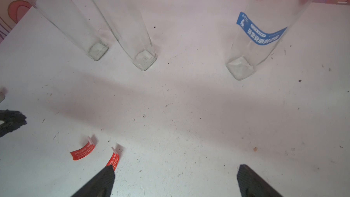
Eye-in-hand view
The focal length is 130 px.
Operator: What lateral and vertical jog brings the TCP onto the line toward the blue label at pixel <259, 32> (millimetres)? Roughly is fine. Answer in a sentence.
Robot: For a straight-on approach to the blue label at pixel <259, 32>, shift the end effector 113 mm to the right and 83 mm up.
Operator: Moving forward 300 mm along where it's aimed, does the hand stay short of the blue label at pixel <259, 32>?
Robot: No
